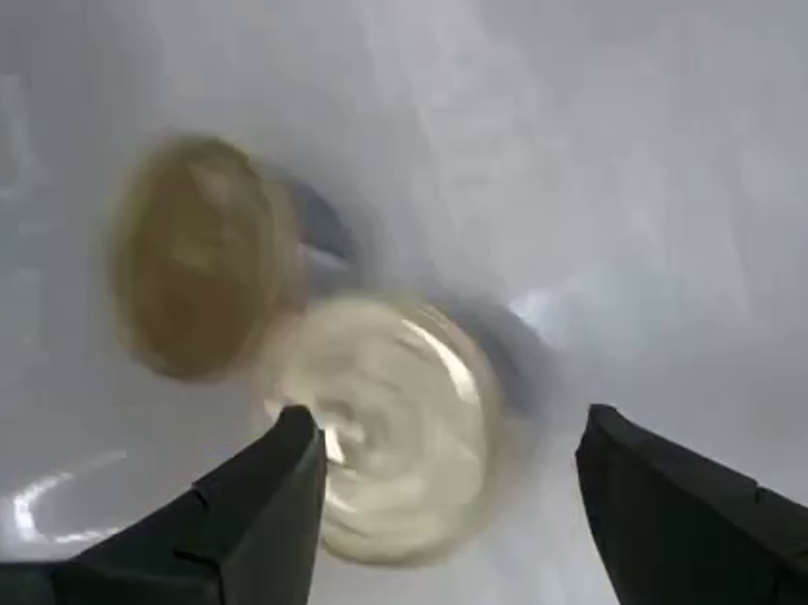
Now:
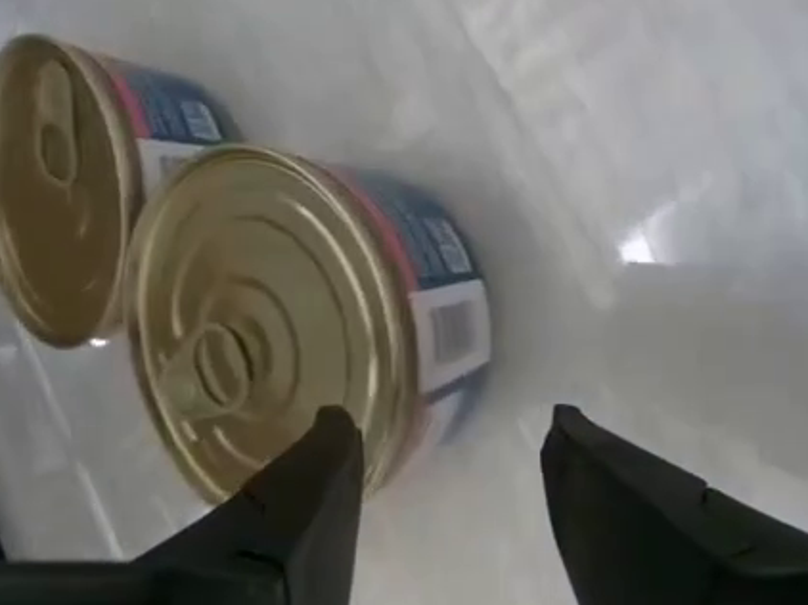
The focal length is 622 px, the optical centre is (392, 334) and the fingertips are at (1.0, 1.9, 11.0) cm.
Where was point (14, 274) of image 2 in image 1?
[138, 315]
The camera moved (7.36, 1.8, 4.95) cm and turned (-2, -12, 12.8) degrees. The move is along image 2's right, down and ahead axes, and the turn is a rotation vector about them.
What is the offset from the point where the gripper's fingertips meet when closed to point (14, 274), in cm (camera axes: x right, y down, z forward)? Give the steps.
Match in image 1: (138, 315)
Lens distortion: small
With the camera's turn undone = (138, 315) rotated by (2, 12, -12.8) degrees = (279, 335)
Disparity in x = 279 - 14 = 265 px
Pixels from centre = 279 - 392 = -113 px
Depth = (focal length × move right - pixels from centre × move ahead) / disparity = (622 × 7.36 - (-113) × 4.95) / 265 = (4577.92 - (-559.35)) / 265 = 5137.27 / 265 = 19.4 cm
Right of the camera = (x - centre x) × depth / focal length = (14 - 392) × 19.4 / 622 = -11.8 cm
Down from the camera = (y - centre y) × depth / focal length = (274 - 334) × 19.4 / 622 = -1.9 cm
From the fingertips = (right, down, depth) - fingertips = (-11.8, -1.9, 19.4) - (1.0, 1.9, 11.0) = (-12.8, -3.8, 8.4) cm
Between the fingers? no
